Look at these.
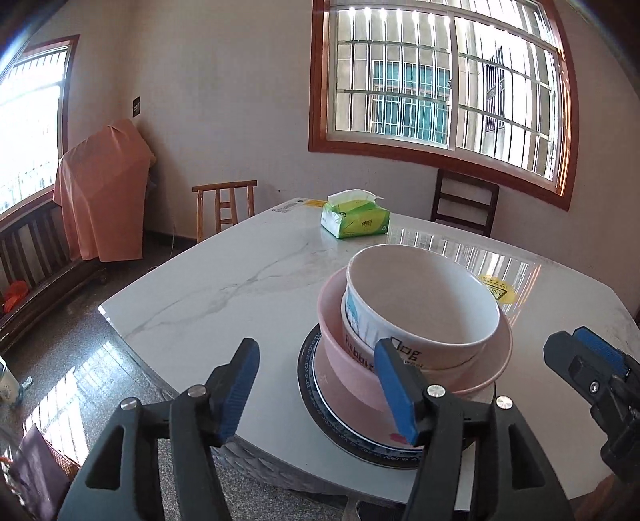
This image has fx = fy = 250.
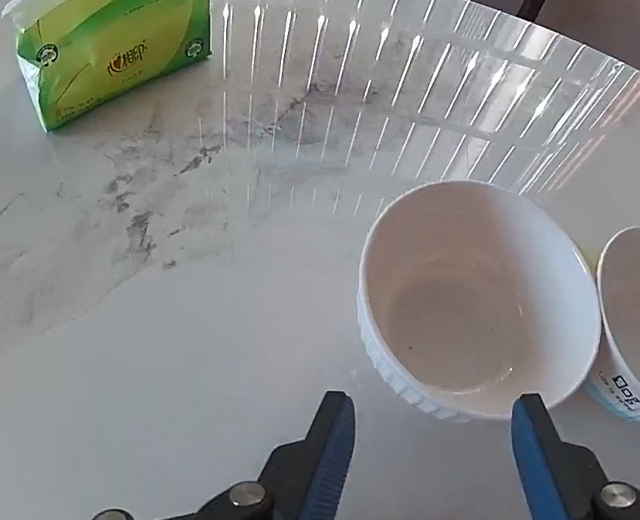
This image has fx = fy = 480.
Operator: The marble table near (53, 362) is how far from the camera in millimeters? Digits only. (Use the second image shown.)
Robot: 217
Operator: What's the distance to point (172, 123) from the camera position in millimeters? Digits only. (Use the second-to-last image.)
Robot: 1449
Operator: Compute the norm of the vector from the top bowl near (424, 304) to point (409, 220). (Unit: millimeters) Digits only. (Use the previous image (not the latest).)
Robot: 550
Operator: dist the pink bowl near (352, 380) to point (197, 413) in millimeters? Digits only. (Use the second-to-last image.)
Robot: 96
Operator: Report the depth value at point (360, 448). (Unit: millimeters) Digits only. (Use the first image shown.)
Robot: 143
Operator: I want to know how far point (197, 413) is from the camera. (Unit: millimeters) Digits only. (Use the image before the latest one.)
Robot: 62
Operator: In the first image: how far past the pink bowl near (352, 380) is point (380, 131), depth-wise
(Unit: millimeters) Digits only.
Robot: 1098
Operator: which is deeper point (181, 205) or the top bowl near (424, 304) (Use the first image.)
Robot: point (181, 205)
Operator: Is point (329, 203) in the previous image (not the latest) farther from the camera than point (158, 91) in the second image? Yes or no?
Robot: yes
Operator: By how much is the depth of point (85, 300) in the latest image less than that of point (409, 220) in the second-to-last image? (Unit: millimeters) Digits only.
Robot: 437
